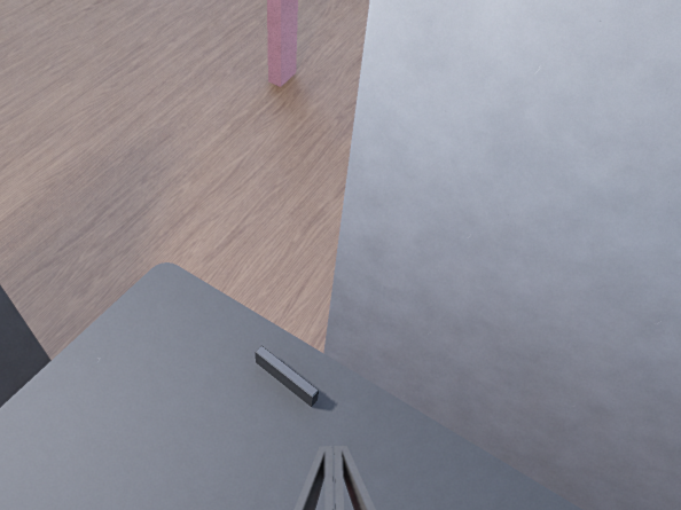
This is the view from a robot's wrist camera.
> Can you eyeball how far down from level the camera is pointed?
51 degrees
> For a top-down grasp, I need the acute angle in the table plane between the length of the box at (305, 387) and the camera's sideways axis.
38 degrees
